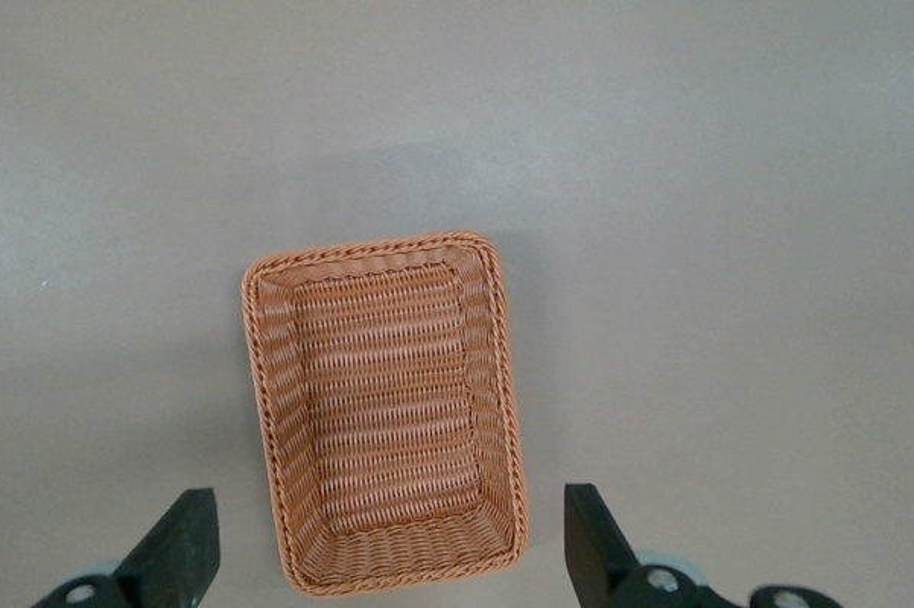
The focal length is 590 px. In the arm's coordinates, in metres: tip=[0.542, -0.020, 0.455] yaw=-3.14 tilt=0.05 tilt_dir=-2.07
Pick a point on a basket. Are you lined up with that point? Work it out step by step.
Basket: pixel (377, 339)
Where the gripper would land: (406, 309)
Error right in the image ≈ -0.030 m
Error up in the image ≈ -0.031 m
Image right, in the arm's axes = (cos(yaw), sin(yaw)) = (cos(-3.14), sin(-3.14)) = (-1.000, -0.002)
Image up, in the arm's axes = (-sin(yaw), cos(yaw)) = (0.002, -1.000)
Move = error right × image right + error up × image up = -0.030 × (-1.000, -0.002) + (-0.031) × (0.002, -1.000) = (0.030, 0.031) m
New position = tip + move = (0.542, -0.020) + (0.030, 0.031) = (0.572, 0.011) m
Distance to move = √(0.030² + 0.031²) = 0.043 m
Lined up (within 0.02 m)? 0.043 ≥ 0.02, so no
